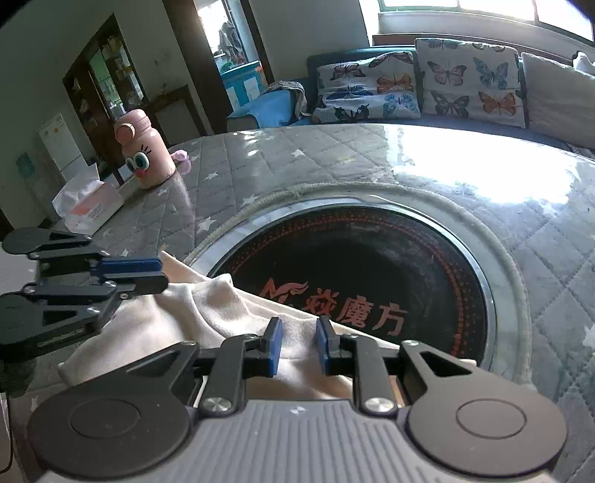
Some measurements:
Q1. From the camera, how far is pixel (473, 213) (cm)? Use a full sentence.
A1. In camera coordinates, pixel (473, 213) has a depth of 21.7 centimetres.

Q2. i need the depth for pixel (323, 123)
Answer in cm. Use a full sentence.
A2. From where the picture was taken, pixel (323, 123) is about 137.2 centimetres away.

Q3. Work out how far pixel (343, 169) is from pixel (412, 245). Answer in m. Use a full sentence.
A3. The Euclidean distance from pixel (343, 169) to pixel (412, 245) measures 0.147 metres.

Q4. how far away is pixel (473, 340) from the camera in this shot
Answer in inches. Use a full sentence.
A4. Pixel (473, 340) lies at roughly 5.7 inches from the camera.

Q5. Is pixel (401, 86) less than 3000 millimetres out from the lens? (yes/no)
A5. yes

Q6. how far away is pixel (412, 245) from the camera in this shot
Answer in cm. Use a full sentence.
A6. The distance between the lens and pixel (412, 245) is 21.3 centimetres.

